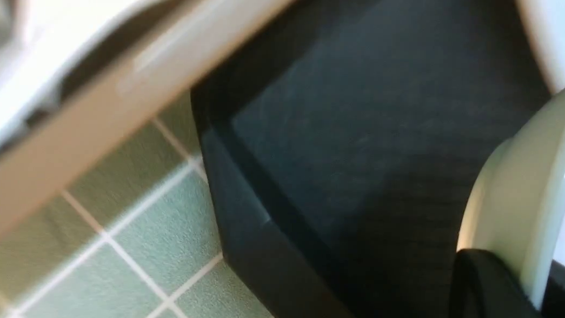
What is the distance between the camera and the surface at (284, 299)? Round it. 20 centimeters
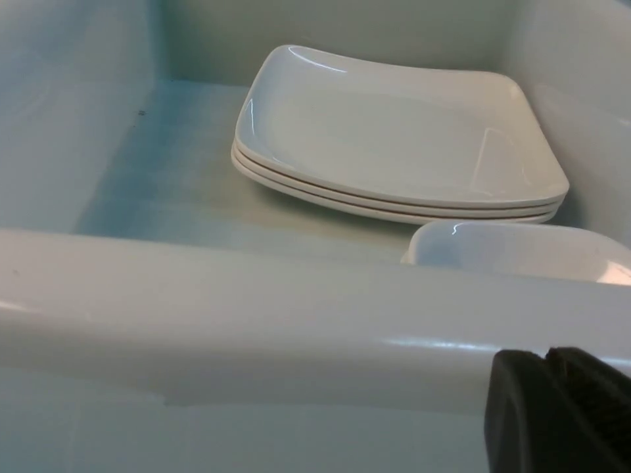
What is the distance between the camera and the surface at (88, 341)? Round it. 12 centimeters
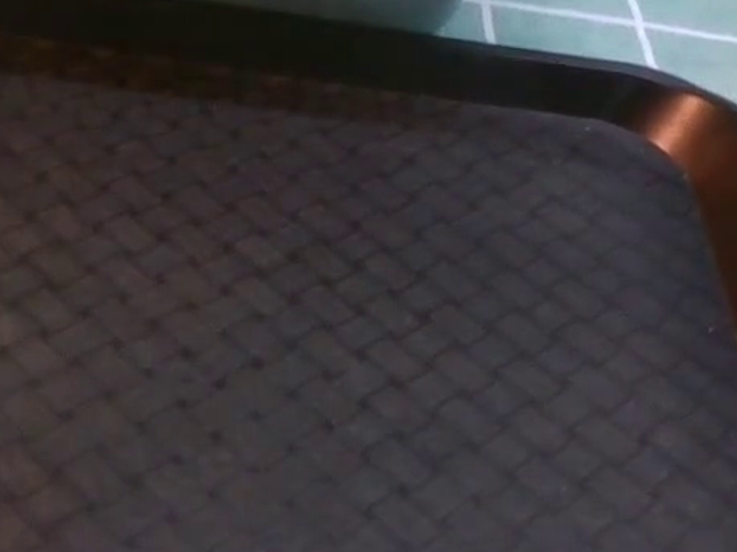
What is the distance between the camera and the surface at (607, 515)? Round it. 28 centimeters
